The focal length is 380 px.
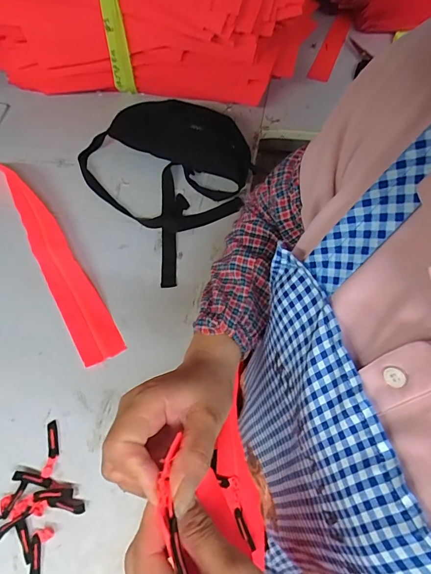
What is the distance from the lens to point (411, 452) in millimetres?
197

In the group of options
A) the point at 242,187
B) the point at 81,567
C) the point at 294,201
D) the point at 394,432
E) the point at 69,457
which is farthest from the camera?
the point at 242,187

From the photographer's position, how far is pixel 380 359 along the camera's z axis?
0.209m

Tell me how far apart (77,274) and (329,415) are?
478mm

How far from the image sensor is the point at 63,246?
0.625 m

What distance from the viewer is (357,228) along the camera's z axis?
0.737 ft

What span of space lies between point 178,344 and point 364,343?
361 mm

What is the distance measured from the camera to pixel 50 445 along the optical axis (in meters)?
0.479

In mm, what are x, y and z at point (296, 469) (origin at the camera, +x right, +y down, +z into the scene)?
(61, 138, 285)

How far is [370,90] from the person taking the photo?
22.9 centimetres

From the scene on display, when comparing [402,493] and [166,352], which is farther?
[166,352]

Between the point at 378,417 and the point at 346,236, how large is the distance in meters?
0.106

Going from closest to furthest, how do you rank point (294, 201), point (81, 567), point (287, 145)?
1. point (294, 201)
2. point (81, 567)
3. point (287, 145)

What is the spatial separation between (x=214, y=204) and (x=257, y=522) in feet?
1.540

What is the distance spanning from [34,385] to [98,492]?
172mm

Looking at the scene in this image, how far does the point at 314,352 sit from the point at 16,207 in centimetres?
61.8

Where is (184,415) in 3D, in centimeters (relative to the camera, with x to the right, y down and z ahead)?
(-2.1, 8.8, 25.8)

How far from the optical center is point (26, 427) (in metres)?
0.498

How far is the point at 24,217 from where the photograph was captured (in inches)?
25.86

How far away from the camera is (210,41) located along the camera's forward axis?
672mm

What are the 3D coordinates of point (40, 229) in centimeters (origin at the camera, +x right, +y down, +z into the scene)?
(-29.8, -9.9, 64.5)

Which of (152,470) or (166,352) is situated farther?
(166,352)

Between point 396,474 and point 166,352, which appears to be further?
point 166,352
